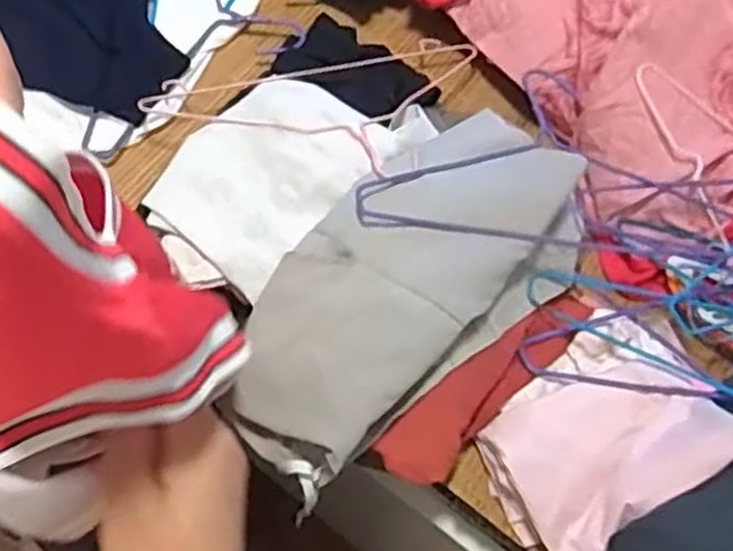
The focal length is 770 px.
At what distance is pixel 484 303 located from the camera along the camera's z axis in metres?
0.650

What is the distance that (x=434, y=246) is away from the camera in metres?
0.658

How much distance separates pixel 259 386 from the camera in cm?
63.3

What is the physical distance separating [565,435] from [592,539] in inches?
3.18

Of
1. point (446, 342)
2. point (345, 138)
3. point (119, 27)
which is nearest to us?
point (446, 342)

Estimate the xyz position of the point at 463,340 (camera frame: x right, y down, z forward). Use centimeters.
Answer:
(7.7, 5.3, 67.2)

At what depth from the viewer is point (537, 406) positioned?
0.709m

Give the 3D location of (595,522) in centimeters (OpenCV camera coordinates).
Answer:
(17.7, 19.6, 67.8)

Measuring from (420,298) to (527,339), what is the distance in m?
0.135

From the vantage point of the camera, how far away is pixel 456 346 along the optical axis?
66.8 centimetres

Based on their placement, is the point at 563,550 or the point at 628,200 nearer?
the point at 563,550

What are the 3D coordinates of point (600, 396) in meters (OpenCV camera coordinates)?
(0.191, 0.100, 0.707)

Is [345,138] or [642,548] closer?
[642,548]

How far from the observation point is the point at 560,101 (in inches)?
33.28

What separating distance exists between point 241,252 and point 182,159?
0.373 feet

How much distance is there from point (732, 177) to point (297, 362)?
0.484 m

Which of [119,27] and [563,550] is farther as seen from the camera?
[119,27]

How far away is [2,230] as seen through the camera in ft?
0.547

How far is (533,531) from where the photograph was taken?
69.8cm

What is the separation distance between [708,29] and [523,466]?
0.450 m

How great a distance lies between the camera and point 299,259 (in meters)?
0.647

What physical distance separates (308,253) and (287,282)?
30mm

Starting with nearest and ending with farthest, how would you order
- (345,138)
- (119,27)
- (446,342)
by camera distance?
(446,342)
(345,138)
(119,27)
